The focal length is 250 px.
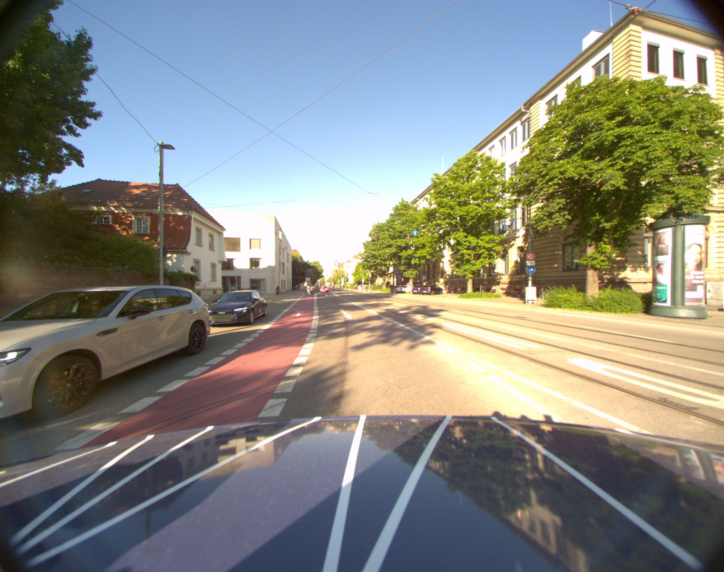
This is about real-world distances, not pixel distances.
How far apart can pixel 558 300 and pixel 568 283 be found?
7640 mm

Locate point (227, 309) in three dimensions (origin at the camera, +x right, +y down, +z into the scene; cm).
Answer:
(-536, 83, 1002)

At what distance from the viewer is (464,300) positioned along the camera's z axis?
82.2 feet

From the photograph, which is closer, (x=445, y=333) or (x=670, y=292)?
(x=445, y=333)

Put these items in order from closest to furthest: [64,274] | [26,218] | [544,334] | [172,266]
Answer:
[544,334]
[64,274]
[26,218]
[172,266]

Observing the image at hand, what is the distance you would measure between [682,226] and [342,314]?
1573 centimetres

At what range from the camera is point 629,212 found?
1204 centimetres

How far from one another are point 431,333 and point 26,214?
1760cm

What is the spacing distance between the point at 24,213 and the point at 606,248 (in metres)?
28.2

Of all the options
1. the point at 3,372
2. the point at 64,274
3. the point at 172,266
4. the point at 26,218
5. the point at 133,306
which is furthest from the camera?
the point at 172,266

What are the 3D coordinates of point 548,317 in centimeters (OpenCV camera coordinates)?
(897, 141, 1231)

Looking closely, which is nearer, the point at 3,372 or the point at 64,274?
the point at 3,372

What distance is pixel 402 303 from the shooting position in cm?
2193

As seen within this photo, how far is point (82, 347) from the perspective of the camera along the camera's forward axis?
11.4 feet

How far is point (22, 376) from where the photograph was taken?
111 inches

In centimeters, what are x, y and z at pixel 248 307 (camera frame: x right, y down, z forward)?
(-480, 76, 1064)

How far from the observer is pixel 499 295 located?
85.6 ft

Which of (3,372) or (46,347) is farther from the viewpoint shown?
(46,347)

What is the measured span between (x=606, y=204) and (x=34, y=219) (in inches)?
1046

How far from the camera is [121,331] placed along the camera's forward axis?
4.14 meters

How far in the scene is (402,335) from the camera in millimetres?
8215

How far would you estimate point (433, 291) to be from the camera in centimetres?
3613

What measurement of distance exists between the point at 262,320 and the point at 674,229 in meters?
19.0
